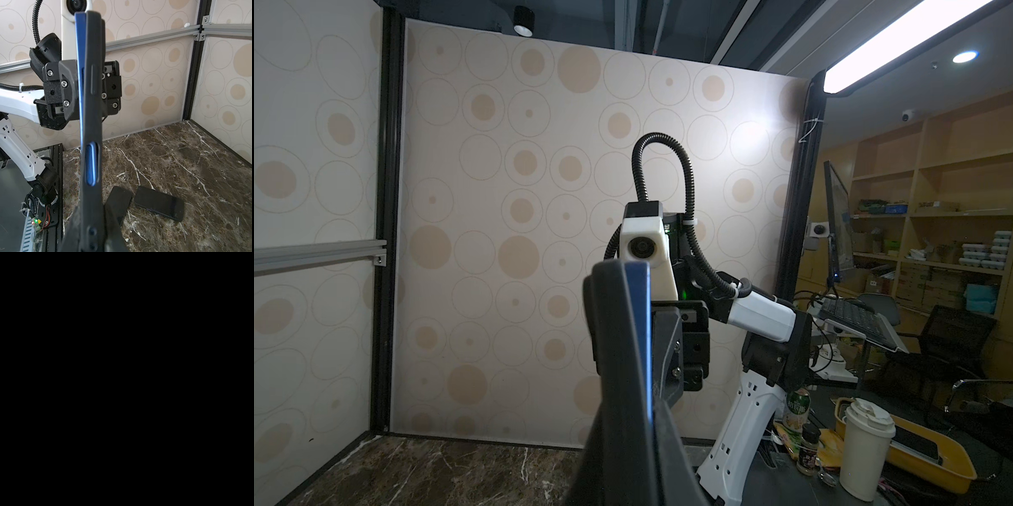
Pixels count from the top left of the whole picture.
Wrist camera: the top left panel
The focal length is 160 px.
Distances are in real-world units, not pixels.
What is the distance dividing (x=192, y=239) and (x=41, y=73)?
0.550 meters

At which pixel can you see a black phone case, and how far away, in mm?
(94,106), 78 mm

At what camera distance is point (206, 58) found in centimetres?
80.9

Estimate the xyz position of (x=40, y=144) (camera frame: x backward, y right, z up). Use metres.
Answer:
(-0.770, -0.459, -0.096)

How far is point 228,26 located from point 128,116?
510 millimetres

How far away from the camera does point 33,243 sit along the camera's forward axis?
44.0 cm

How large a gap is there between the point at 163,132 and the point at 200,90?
269mm

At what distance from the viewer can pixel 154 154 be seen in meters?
0.743

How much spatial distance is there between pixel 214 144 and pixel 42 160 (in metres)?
0.723

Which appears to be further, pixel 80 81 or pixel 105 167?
pixel 105 167

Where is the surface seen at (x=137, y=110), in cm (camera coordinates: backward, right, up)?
(-88.3, 5.1, 8.0)

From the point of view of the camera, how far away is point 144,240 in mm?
474

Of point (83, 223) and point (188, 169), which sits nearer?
point (83, 223)

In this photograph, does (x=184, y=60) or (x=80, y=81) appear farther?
(x=184, y=60)

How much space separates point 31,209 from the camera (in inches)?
19.74

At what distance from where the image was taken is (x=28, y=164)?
43.0 centimetres

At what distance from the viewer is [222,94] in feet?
2.555

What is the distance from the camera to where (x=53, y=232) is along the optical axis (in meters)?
0.470
